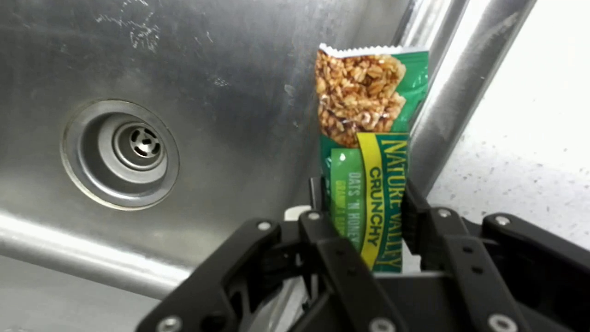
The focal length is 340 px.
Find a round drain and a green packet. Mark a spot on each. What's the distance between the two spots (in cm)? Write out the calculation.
Round drain: at (120, 151), depth ≈ 37.4 cm
Green packet: at (369, 167), depth ≈ 14.1 cm
Offset across the image ≈ 22.9 cm
Depth offset = 37.4 - 14.1 = 23.3 cm
Distance = sqrt(offset across the image^2 + depth offset^2) = sqrt(22.9^2 + 23.3^2) = 32.7 cm
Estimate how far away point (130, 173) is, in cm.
37.5
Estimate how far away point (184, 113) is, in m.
0.316
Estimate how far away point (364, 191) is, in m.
0.143
